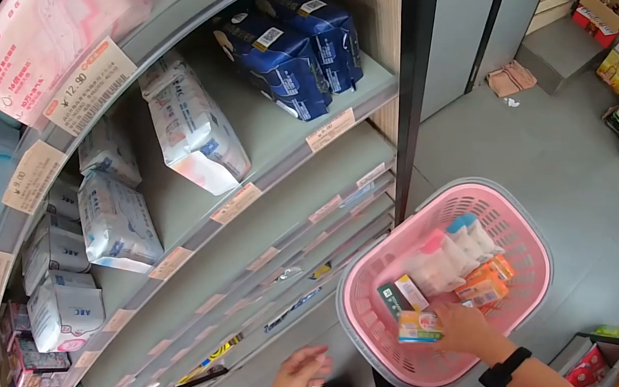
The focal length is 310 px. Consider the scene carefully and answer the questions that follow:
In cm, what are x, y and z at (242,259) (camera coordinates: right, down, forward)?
(-10.3, 9.5, 44.9)

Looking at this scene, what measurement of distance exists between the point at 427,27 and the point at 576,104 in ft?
5.39

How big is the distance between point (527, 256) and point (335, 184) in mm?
430

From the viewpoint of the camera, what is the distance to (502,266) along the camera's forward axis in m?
0.60

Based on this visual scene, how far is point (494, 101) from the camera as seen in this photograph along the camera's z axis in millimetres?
1313

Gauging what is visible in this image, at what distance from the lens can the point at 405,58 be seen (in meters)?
0.26

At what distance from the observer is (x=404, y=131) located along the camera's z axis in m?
0.38

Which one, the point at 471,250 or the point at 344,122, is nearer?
the point at 344,122

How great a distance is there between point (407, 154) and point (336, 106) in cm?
17.9

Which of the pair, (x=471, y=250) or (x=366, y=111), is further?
(x=471, y=250)

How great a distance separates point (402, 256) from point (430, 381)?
33.7 cm

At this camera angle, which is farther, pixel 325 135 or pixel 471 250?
pixel 471 250

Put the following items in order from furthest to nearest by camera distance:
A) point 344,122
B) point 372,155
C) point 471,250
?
point 471,250 → point 372,155 → point 344,122

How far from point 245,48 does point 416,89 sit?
0.17m

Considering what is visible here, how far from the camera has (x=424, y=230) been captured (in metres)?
0.70

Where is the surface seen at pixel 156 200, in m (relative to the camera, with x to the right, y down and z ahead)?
(-0.192, 0.004, 0.351)

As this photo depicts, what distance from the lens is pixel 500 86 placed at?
4.320ft

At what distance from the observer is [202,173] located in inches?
10.58

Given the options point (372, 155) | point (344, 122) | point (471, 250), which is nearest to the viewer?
point (344, 122)

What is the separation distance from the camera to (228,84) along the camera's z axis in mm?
397

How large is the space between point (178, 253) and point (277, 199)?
16.8cm

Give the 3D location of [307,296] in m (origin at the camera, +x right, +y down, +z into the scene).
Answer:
(-0.013, 0.375, 1.088)

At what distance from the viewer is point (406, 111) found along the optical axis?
13.55 inches
